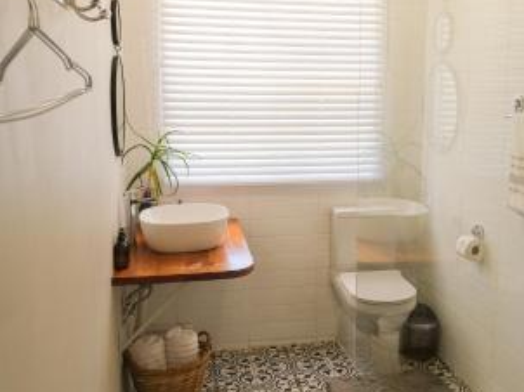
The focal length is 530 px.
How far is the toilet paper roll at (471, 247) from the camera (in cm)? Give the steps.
Opposite edges: (456, 247), (483, 247)
True span ≈ 13.6 cm
Span in pixels = 483 - 456 = 27 px
Distance = focal length * true span / span in pixels = 530 * 13.6 / 27 = 267.0 cm
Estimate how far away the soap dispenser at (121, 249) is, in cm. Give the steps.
Opposite edges: (123, 227), (120, 270)
True span ≈ 17.8 cm
Span in pixels = sqrt((123 - 120)^2 + (270 - 227)^2) = 43 px
Distance = focal length * true span / span in pixels = 530 * 17.8 / 43 = 219.4 cm
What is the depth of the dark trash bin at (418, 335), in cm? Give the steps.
Opposite edges: (420, 302), (420, 361)
True span ≈ 33.6 cm
Span in pixels = 361 - 302 = 59 px
Distance = focal length * true span / span in pixels = 530 * 33.6 / 59 = 301.8 cm
